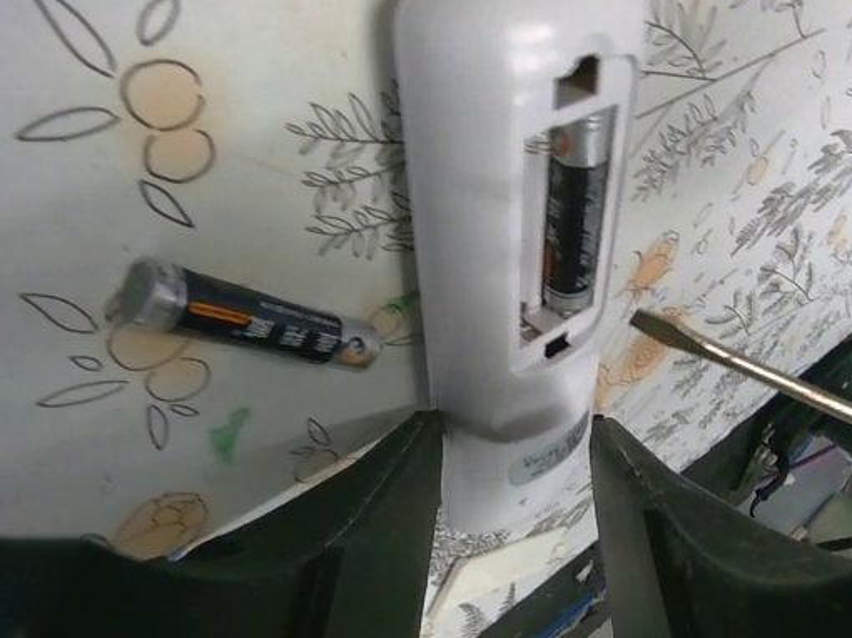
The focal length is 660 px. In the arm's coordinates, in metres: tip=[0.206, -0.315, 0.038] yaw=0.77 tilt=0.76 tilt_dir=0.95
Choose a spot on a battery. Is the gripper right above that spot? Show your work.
Battery: at (161, 298)
Where the gripper would land: (515, 429)
Error right in the picture ≈ -0.053 m
Error up in the picture ≈ 0.060 m
Picture right, in the arm's axes = (cos(yaw), sin(yaw)) = (cos(0.77), sin(0.77)) = (0.718, 0.696)
Picture up, in the arm's axes = (-sin(yaw), cos(yaw)) = (-0.696, 0.718)
Move = error right · picture right + error up · picture up = -0.053 · (0.718, 0.696) + 0.060 · (-0.696, 0.718) = (-0.080, 0.006) m
New position = tip + move = (0.206, -0.315) + (-0.080, 0.006) = (0.126, -0.309) m
Distance to move = √((-0.080)² + 0.006²) = 0.080 m
Lined up (within 0.02 m)? 0.080 ≥ 0.02, so no
